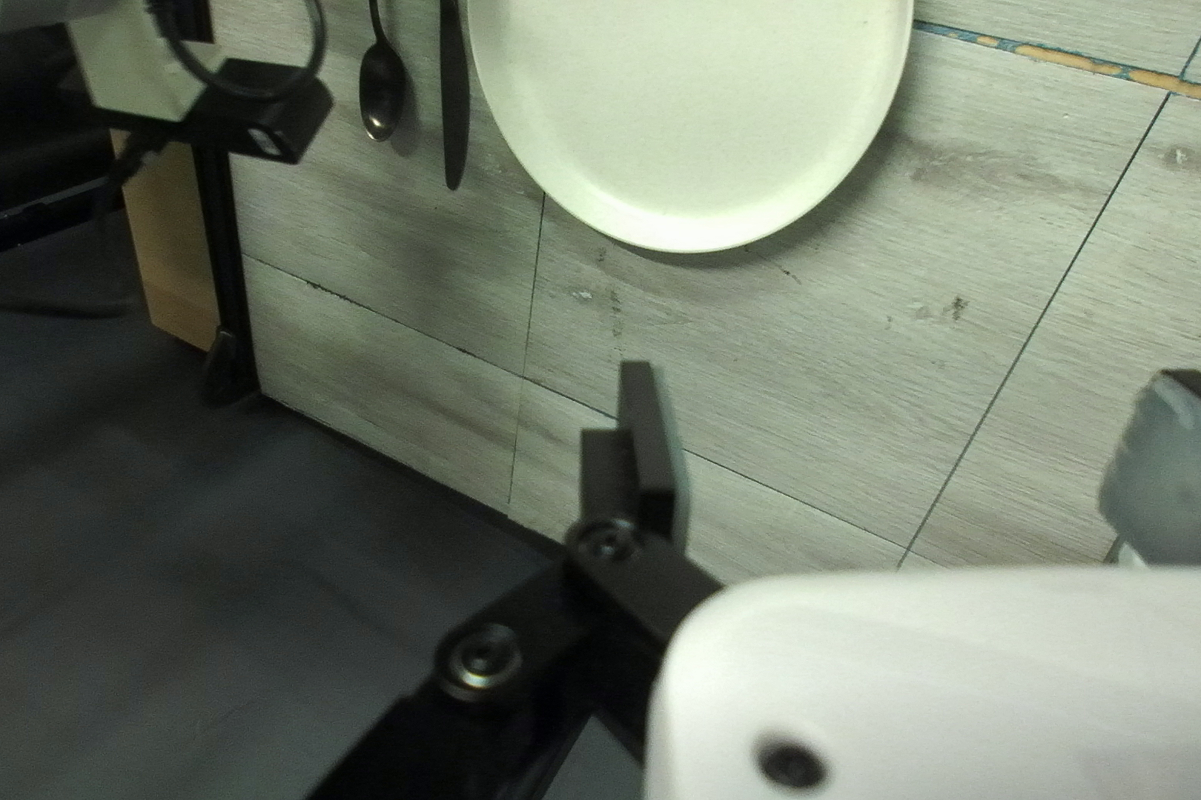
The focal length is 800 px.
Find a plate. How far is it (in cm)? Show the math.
Pixel: (704, 105)
Edges: (497, 126), (881, 126)
Apparent size = 881 - 497 = 384 px
True size ≈ 23.1 cm
Distance from the camera = focal length · true size / apparent size = 800 · 23.1 / 384 = 48.1 cm
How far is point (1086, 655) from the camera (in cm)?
7.2
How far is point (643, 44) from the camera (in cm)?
46.0
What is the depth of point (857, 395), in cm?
50.8
